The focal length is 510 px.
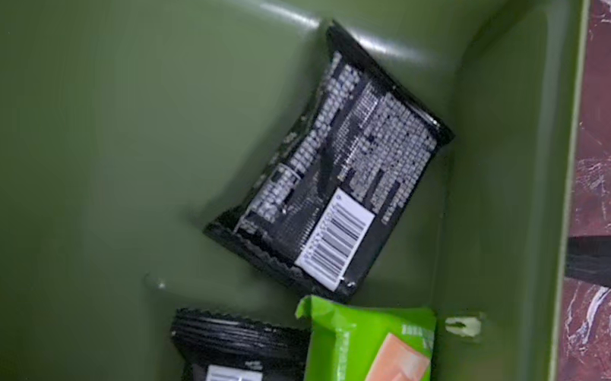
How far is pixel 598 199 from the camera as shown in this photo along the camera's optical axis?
330 millimetres

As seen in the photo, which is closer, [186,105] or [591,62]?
[186,105]

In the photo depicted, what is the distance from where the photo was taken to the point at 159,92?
166mm

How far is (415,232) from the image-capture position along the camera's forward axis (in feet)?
0.570

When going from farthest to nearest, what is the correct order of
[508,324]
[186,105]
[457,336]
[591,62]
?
[591,62] → [186,105] → [457,336] → [508,324]

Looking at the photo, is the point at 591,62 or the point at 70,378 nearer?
the point at 70,378

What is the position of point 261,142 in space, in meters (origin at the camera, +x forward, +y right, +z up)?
(0.169, -0.013, 0.013)

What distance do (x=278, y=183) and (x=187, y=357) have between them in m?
0.053

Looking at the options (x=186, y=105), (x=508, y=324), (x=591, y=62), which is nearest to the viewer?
(x=508, y=324)

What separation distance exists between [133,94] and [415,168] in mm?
88

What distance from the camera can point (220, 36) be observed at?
0.173m

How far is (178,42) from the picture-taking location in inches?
6.67

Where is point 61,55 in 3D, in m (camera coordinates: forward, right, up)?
(0.160, -0.066, 0.034)

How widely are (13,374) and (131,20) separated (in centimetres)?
9.9

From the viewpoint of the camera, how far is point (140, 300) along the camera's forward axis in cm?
15.4

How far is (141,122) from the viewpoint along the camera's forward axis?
6.42 inches

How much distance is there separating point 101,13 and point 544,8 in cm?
12.5

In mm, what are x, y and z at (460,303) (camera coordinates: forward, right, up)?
(151, 48, -33)

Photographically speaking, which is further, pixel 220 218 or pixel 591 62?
pixel 591 62

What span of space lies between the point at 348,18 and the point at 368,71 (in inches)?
0.80

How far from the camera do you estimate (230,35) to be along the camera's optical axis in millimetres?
174

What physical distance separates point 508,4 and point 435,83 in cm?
3.6

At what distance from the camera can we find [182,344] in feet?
0.478
